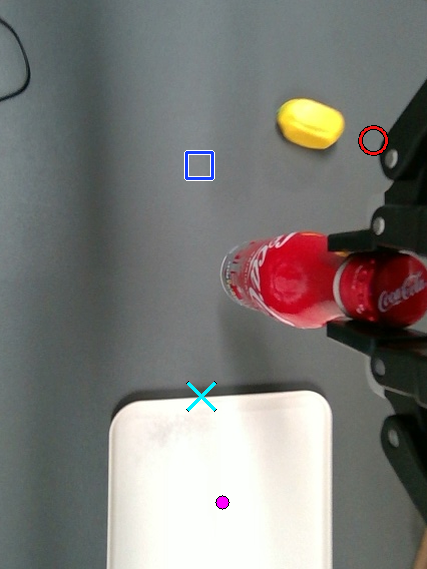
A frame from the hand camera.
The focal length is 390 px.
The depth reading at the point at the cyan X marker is 0.452 metres.
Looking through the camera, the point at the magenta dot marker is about 0.456 metres away.
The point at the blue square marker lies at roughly 0.451 metres from the camera.
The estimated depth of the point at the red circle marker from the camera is 0.504 metres.
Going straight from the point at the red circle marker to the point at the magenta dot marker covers 0.493 metres.
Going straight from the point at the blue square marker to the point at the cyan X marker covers 0.269 metres.
